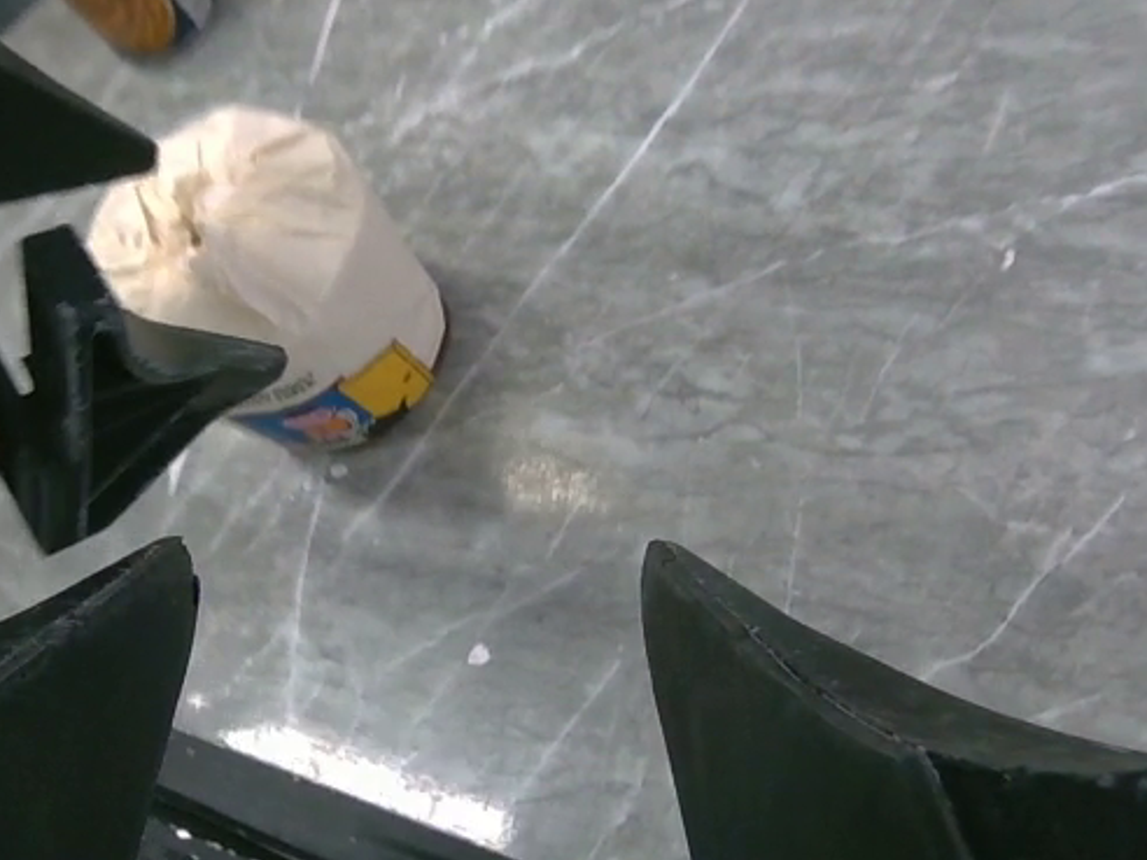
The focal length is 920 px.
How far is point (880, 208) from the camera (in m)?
0.378
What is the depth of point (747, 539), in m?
0.363
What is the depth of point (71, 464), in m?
0.203
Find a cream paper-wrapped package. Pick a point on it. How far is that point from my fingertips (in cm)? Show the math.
Where the fingertips would meet: at (414, 566), depth: about 14.9 cm
Cream paper-wrapped package: at (255, 236), depth: about 31.5 cm
Ahead = object depth - fingertip depth = 31.5 - 14.9 = 16.6 cm
Right of the fingertips: about -6.1 cm
Down from the fingertips: about -9.3 cm
Total distance = sqrt(ahead^2 + right^2 + down^2) = sqrt(16.6^2 + (-6.1)^2 + (-9.3)^2) = 20.0 cm
